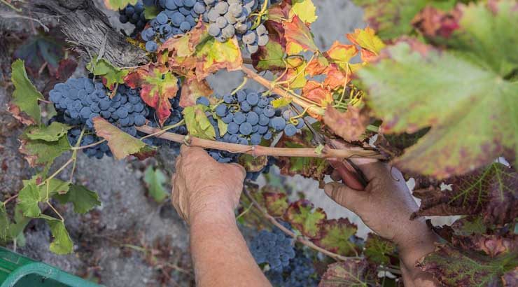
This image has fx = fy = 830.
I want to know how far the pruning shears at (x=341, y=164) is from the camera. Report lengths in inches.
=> 49.4
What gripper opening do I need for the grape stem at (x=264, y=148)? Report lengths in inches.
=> 0.5
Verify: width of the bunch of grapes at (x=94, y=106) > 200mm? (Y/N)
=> N
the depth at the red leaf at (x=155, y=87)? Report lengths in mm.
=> 1184
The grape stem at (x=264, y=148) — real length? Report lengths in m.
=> 0.350
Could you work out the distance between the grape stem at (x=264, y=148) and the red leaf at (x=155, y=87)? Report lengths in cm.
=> 18.0
